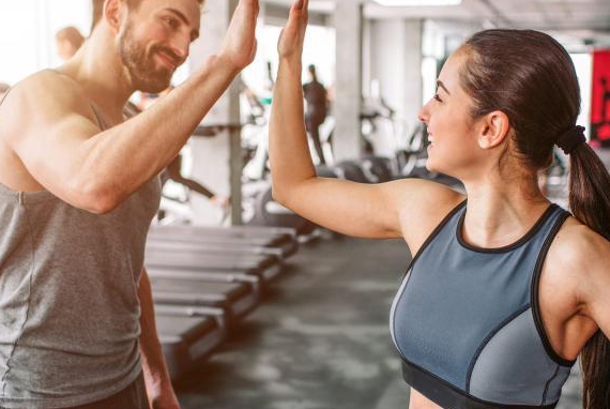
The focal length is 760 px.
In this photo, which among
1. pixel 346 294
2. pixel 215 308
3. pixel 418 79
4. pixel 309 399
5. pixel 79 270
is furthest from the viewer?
pixel 418 79

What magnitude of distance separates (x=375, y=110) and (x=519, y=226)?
998cm

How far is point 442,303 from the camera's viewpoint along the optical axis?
115cm

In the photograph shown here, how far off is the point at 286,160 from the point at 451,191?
30cm

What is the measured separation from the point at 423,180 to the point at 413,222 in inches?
5.2

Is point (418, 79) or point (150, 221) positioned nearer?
point (150, 221)

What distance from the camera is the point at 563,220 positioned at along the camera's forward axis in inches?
44.6

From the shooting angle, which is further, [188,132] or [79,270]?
[79,270]

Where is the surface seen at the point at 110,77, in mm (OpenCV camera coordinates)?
(-354, -231, 1408)

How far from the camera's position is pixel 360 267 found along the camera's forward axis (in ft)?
20.8

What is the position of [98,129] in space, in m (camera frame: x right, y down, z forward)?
(-0.31, -0.11, 1.17)

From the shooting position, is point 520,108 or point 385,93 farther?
point 385,93

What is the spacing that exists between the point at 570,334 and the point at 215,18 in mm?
5772

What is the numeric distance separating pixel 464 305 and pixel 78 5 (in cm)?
824

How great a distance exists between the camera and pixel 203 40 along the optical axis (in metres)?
6.56

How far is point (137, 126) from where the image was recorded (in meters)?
1.02

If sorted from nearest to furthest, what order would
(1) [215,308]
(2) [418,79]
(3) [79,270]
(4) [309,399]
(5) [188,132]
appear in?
1. (5) [188,132]
2. (3) [79,270]
3. (4) [309,399]
4. (1) [215,308]
5. (2) [418,79]

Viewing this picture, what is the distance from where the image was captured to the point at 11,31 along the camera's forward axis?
733cm

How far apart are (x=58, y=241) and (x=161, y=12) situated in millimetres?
444

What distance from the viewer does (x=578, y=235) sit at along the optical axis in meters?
1.10

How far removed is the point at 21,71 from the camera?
772 centimetres

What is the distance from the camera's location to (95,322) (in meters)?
1.31

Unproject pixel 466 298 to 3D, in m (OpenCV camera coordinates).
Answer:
(0.24, 0.14, 1.13)
